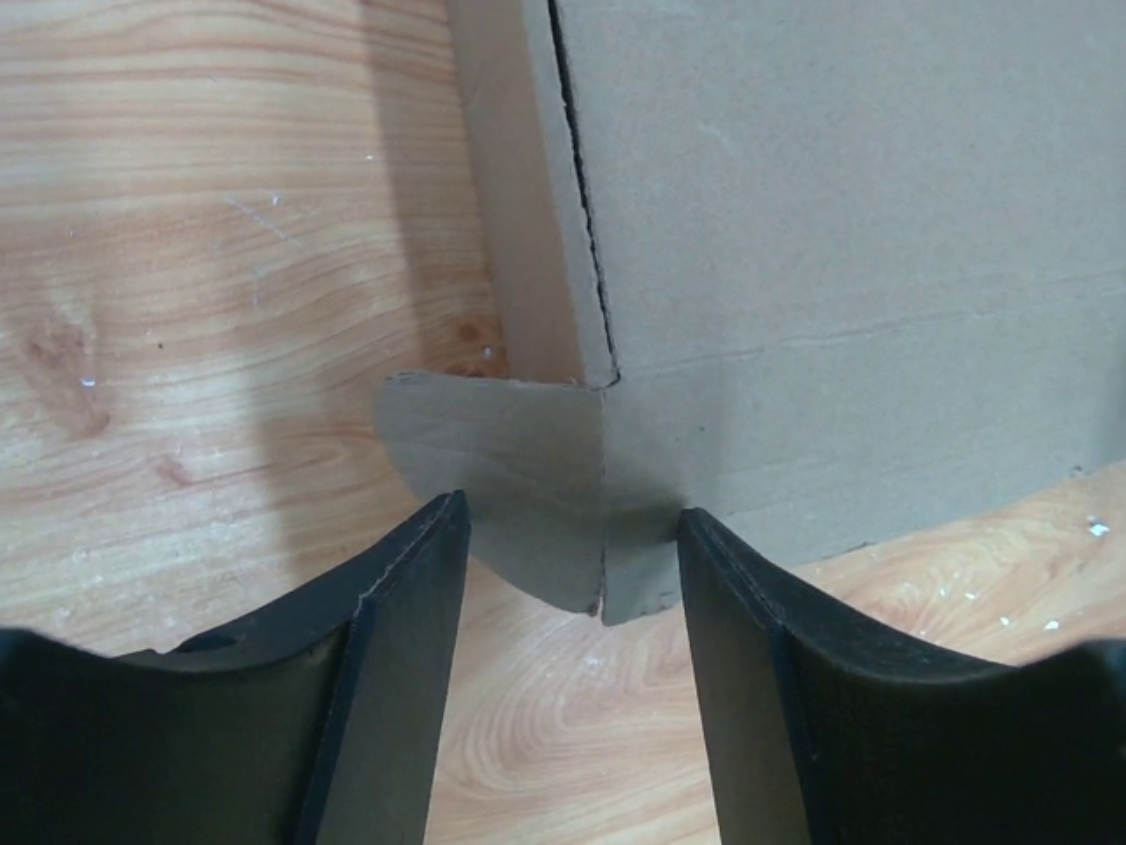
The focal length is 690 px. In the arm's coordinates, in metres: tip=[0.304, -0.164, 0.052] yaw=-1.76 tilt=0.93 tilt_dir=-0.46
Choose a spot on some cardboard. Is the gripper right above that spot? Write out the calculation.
Cardboard: pixel (811, 245)
Going straight down, the gripper lands at: (570, 514)
Gap right in the image: about 0.046 m
Gap up in the image: about 0.059 m
Image right, in the arm's axes = (cos(yaw), sin(yaw)) = (cos(-1.76), sin(-1.76)) = (-0.188, -0.982)
Image up, in the arm's axes = (-sin(yaw), cos(yaw)) = (0.982, -0.188)
Move = gap right * image right + gap up * image up = 0.046 * (-0.188, -0.982) + 0.059 * (0.982, -0.188) = (0.049, -0.056) m
New position = tip + move = (0.304, -0.164) + (0.049, -0.056) = (0.353, -0.220) m
Distance to move = sqrt(0.049^2 + (-0.056)^2) = 0.074 m
Lined up (within 0.02 m)? 0.074 >= 0.02, so no
